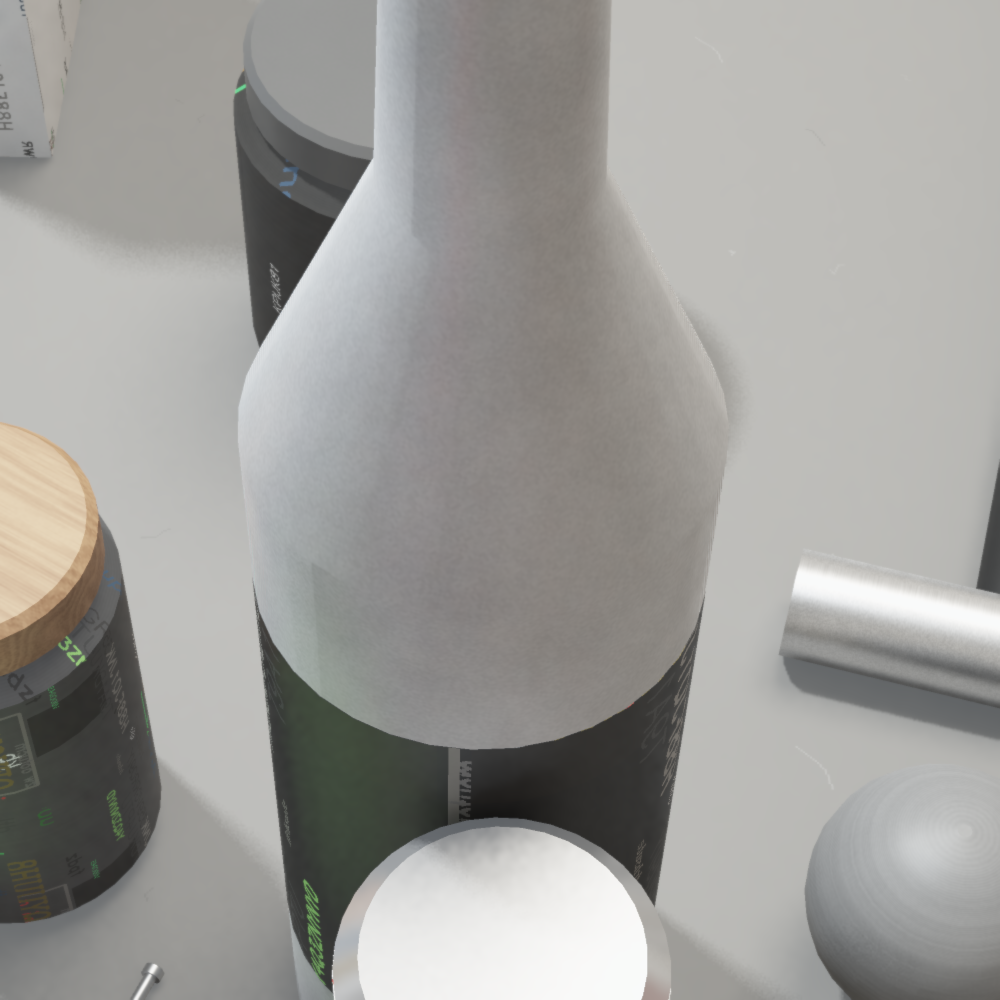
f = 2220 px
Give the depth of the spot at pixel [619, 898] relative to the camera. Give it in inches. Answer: I'd estimate 13.8 in.
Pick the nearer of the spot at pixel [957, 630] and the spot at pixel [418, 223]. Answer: The spot at pixel [418, 223] is in front.
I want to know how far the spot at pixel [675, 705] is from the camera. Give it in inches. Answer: That's 14.7 in.
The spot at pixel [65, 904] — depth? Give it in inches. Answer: Looks like 19.1 in.
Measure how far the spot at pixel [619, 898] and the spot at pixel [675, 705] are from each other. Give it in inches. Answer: About 1.5 in, straight-line.
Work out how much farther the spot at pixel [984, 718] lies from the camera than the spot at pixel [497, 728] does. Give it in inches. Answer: Roughly 7.4 in.
